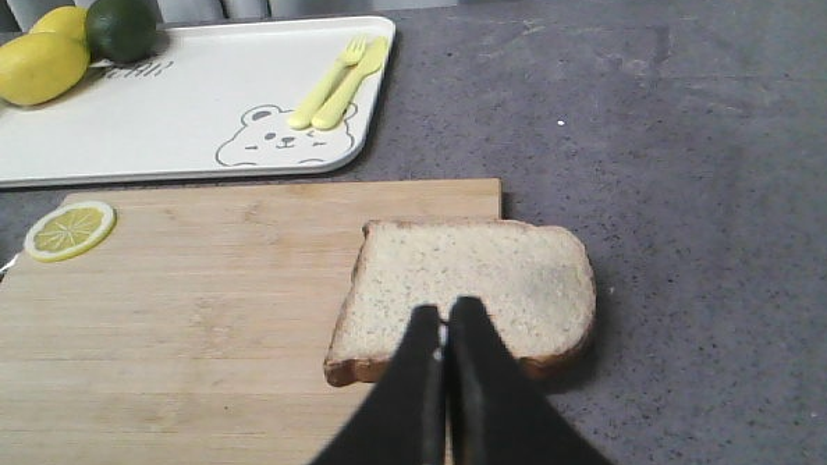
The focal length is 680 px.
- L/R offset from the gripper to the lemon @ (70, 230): 25.9 cm to the left.
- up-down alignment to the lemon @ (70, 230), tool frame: 13.6 cm down.
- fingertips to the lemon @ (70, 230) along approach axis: 32.7 cm.
